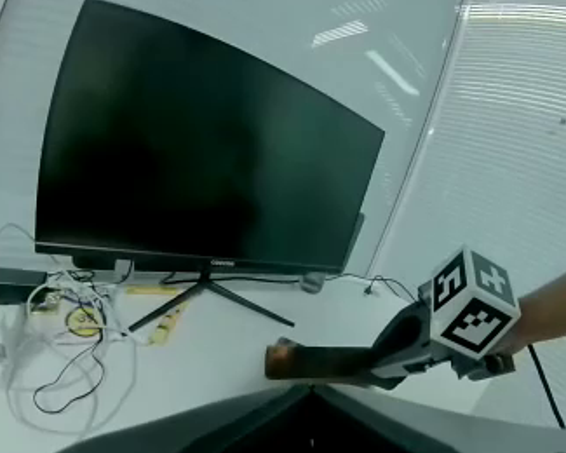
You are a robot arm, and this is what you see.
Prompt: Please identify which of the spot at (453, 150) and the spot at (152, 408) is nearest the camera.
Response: spot at (152, 408)

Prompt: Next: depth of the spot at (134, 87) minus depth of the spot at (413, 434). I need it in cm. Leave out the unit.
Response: 27.9

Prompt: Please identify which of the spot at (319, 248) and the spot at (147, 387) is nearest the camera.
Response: spot at (147, 387)

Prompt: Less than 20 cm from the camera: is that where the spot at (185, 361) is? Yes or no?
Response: No

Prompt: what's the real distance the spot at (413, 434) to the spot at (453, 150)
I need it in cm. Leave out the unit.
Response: 109.2

